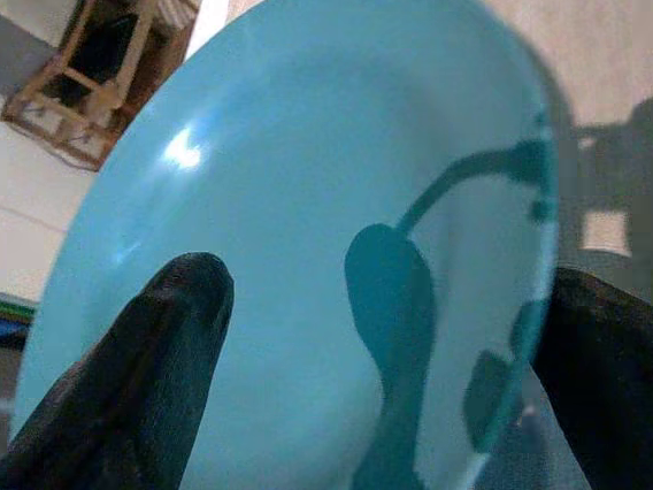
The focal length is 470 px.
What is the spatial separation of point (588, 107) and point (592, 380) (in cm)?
8.2

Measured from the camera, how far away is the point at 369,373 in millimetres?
119

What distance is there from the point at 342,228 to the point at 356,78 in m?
0.051

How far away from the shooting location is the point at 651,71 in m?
0.116

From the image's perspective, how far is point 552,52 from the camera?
0.439 feet

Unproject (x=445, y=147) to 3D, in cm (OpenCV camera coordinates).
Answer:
(3.0, -2.5, 11.8)

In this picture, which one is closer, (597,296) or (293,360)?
(597,296)

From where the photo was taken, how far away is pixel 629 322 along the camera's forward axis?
0.069 m

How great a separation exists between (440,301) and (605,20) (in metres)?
0.096

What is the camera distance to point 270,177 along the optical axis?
17.9 centimetres

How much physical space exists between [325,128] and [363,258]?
0.055 meters

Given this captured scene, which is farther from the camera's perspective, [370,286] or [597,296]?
[370,286]

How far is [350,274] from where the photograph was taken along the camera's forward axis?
0.439 feet

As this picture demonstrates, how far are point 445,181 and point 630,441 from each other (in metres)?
0.068

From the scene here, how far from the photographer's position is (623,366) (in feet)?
0.217

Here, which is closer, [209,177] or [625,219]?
[625,219]

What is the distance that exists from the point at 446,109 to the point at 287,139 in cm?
7.5

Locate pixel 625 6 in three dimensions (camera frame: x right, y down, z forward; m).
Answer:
(0.083, -0.066, 0.126)

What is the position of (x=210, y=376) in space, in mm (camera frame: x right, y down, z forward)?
(-22, 25, 89)

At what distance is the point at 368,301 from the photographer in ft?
0.415

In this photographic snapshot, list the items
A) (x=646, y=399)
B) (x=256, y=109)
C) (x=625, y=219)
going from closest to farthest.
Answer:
(x=646, y=399), (x=625, y=219), (x=256, y=109)

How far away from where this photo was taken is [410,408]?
93mm

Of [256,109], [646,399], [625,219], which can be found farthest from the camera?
[256,109]
